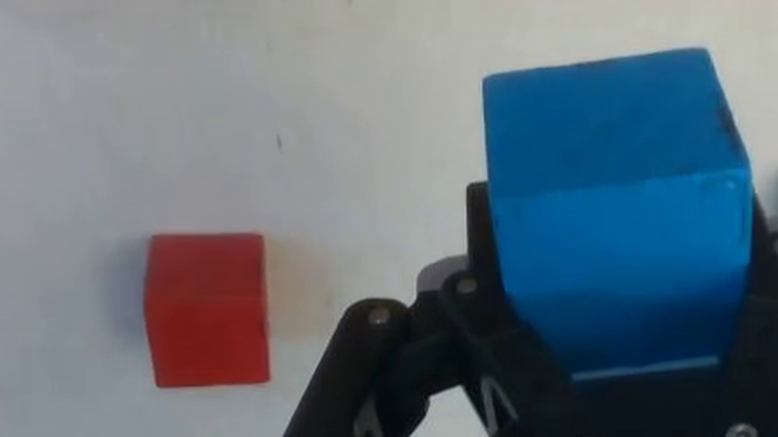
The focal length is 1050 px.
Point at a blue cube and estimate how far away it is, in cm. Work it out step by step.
Position in the image: (653, 223)
Opposite edges: (495, 230), (752, 198)
Size in pixels = √((752 - 495)² + (230 - 198)²) = 259 px
Actual size ≈ 4.0 cm
Depth = focal length × actual size / size in pixels = 1050 × 4.0 / 259 = 16.2 cm
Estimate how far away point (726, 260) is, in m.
0.168
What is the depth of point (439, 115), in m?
0.457
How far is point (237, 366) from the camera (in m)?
0.465
